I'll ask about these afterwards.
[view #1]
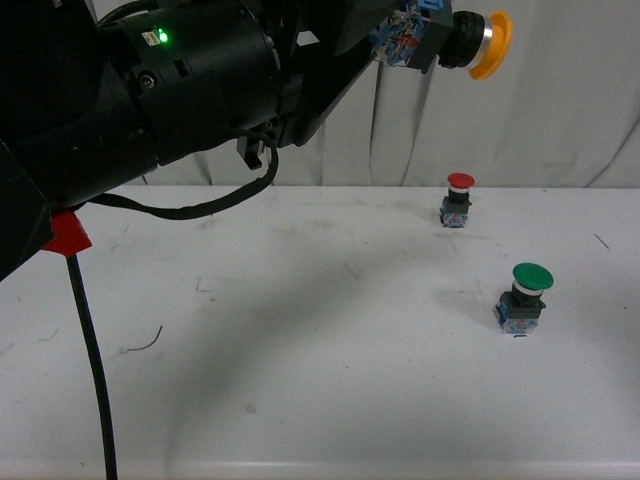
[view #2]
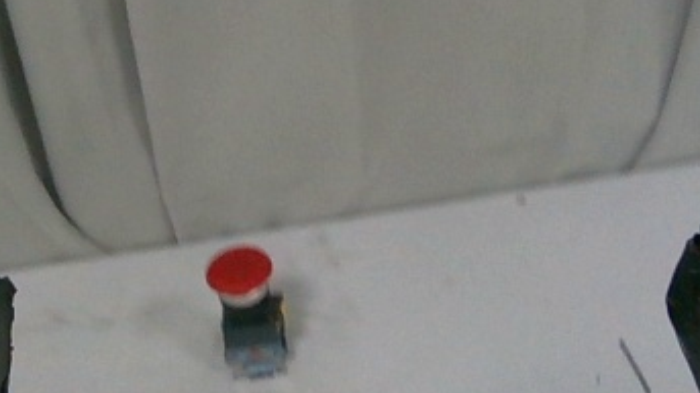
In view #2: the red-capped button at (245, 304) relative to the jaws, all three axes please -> The move is 1 centimetre left, 26 centimetres down and 26 centimetres forward.
